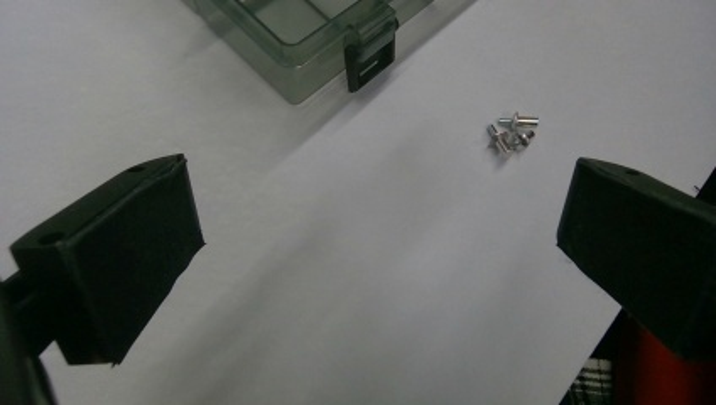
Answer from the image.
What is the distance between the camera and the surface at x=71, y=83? 6.1 inches.
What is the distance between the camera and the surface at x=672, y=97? 7.6 inches.
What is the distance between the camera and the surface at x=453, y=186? 6.4 inches.
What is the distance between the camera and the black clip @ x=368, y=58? 6.2 inches.
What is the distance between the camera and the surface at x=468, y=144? 6.7 inches.
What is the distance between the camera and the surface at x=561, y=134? 7.0 inches.
